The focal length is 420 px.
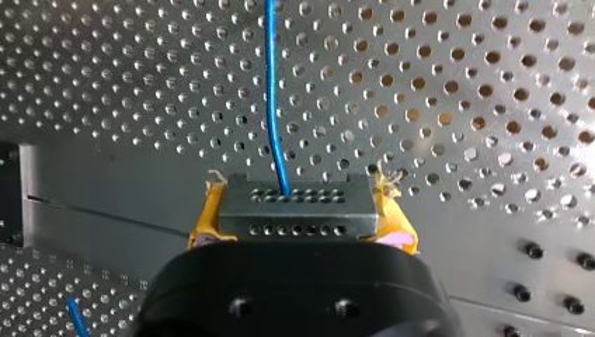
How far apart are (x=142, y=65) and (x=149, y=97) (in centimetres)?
2.5

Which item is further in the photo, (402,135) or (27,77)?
(27,77)

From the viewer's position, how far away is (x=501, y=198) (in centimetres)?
26.8

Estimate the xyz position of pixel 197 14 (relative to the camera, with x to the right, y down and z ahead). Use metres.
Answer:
(-0.075, -0.121, 0.311)

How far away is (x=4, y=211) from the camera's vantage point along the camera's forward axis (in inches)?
15.47

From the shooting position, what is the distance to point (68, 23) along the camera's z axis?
34.3 cm

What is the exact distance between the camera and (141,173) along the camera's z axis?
0.350 meters

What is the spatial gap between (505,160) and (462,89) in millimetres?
52

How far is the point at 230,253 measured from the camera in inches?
3.39

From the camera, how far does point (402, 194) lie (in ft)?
0.941

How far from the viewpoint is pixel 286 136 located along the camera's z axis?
305 millimetres

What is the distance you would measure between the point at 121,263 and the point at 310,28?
25.5 cm

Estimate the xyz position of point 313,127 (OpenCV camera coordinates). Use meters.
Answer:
(0.010, -0.038, 0.299)

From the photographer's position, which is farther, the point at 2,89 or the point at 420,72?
the point at 2,89

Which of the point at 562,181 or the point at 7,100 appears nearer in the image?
the point at 562,181

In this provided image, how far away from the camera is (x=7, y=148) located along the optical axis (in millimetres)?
380

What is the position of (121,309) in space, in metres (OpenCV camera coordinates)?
(-0.160, 0.117, 0.383)

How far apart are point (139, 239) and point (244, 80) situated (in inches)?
6.52

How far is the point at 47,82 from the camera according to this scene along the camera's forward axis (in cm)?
36.1

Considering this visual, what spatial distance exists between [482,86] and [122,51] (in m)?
0.266

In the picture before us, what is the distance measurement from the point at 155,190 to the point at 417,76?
0.222 meters
